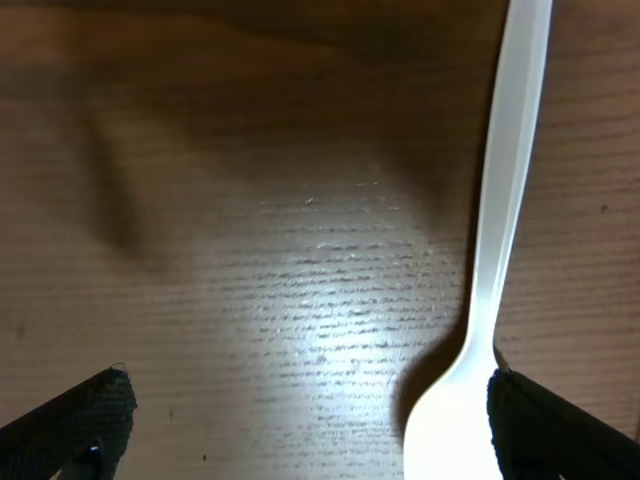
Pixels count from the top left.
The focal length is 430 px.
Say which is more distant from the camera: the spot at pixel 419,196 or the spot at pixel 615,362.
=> the spot at pixel 615,362
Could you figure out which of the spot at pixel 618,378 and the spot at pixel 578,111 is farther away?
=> the spot at pixel 618,378
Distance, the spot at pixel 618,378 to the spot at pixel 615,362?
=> 7 millimetres
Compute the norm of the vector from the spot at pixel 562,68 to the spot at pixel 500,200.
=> 34 millimetres
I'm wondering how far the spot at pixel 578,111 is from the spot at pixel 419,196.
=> 44 millimetres
